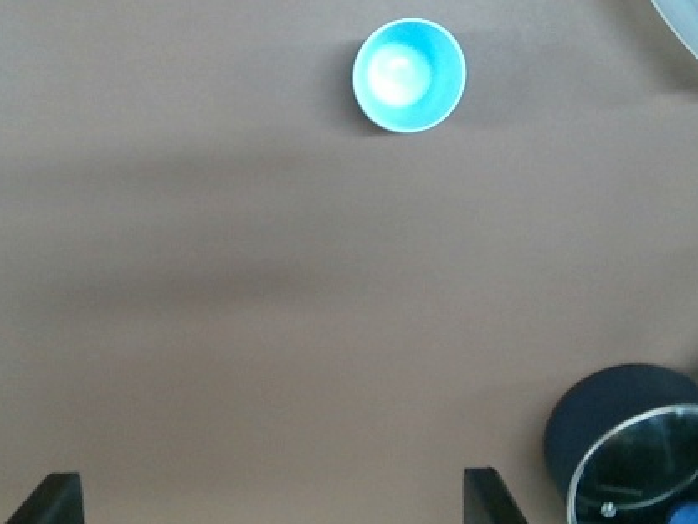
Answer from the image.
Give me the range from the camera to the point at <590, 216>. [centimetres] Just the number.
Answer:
55.3
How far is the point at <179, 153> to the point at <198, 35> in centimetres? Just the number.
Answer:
9.6
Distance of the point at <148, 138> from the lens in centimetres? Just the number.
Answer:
53.0
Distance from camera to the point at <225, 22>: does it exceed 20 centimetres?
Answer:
Yes
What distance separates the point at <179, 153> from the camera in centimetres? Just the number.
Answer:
53.4
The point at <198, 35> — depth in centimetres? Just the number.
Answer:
50.7
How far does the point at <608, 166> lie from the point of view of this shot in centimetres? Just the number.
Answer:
54.2
